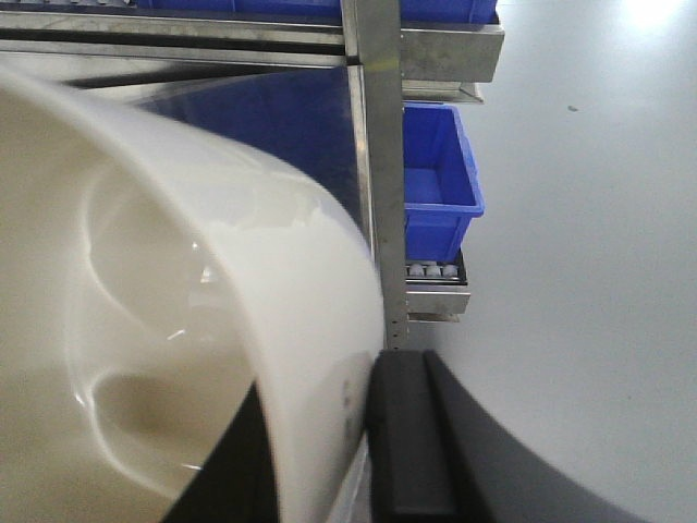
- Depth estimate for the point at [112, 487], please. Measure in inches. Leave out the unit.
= 6.0
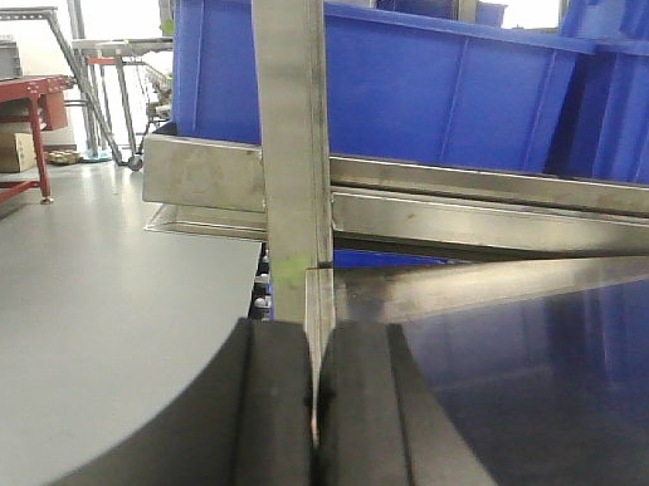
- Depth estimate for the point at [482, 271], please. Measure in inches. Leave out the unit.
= 23.3
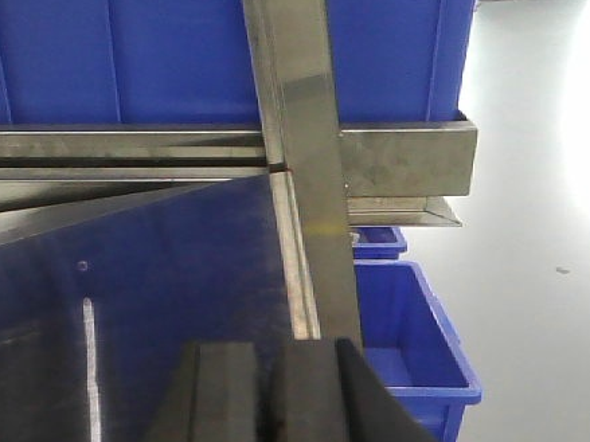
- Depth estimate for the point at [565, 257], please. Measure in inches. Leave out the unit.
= 75.4
